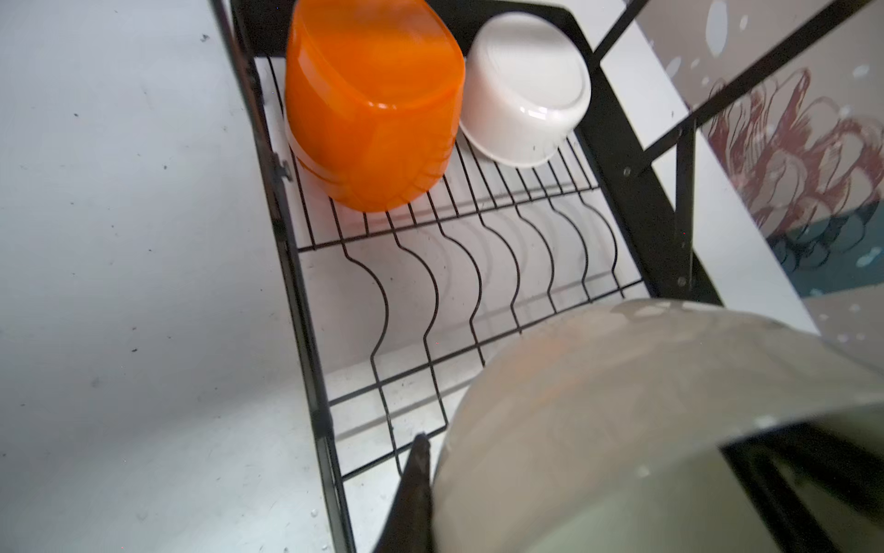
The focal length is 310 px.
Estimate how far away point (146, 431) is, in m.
0.17
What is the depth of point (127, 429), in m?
0.17
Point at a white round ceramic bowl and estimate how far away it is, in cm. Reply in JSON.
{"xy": [526, 87], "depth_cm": 22.5}
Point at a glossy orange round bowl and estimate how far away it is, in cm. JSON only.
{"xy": [373, 56], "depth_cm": 15.9}
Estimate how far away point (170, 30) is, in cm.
24.2
